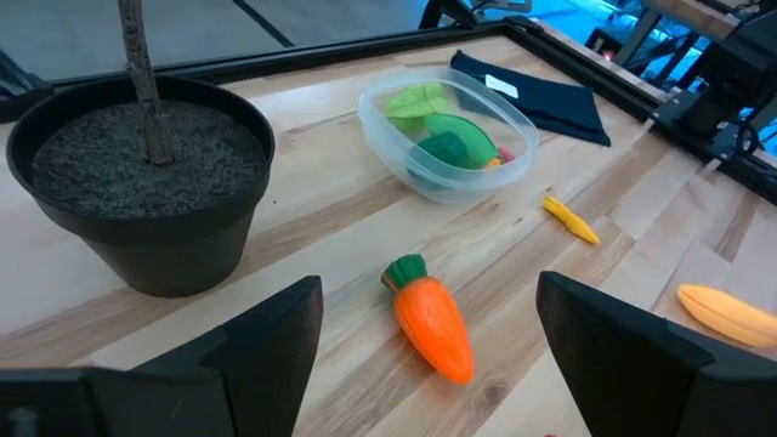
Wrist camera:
**Question:** The carrot at (427, 313) — depth? Tell me briefly.
**Answer:** Maybe 25.7 centimetres.

